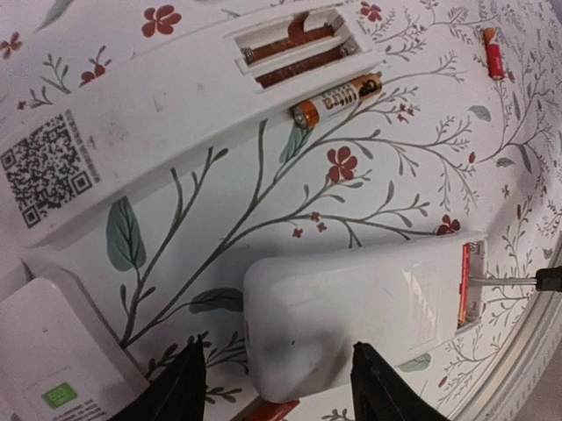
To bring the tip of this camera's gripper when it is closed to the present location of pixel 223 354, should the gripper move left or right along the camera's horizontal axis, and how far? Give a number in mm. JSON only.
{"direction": "left", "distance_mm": 21}

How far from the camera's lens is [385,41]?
5.15 inches

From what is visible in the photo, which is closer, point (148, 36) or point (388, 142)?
point (148, 36)

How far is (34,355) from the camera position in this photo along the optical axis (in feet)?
0.221

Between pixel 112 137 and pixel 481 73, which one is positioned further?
pixel 481 73

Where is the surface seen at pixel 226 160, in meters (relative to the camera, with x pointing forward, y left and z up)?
(0.106, 0.019, 0.017)

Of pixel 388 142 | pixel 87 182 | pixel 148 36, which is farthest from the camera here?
pixel 388 142

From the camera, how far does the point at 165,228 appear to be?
0.326 feet

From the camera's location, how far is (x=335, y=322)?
0.321ft

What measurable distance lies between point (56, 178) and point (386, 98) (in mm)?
136

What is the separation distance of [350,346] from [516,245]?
16.0cm

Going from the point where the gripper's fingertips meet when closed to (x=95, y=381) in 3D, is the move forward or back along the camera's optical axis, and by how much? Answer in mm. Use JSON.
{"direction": "back", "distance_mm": 19}

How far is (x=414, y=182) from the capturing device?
0.133 meters

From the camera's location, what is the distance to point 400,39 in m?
0.134

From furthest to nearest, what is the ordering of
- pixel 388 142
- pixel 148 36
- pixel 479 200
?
pixel 479 200 → pixel 388 142 → pixel 148 36

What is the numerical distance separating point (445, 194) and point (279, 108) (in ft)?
0.328

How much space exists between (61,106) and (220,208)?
0.064m

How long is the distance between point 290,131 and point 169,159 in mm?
51

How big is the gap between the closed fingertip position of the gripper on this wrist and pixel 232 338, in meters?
0.022

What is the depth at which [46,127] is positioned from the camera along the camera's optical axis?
68 mm

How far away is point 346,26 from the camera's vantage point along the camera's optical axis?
102 millimetres

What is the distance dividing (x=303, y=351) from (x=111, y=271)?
0.073m

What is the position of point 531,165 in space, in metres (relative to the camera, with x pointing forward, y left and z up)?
(0.177, -0.200, 0.032)

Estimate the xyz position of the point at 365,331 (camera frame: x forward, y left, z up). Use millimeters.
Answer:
(102, -33, -46)

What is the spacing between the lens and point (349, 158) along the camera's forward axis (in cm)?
12.2

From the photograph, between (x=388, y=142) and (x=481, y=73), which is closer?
(x=388, y=142)

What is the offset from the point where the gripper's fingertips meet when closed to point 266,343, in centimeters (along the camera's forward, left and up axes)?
(-0.4, 0.4, 0.7)
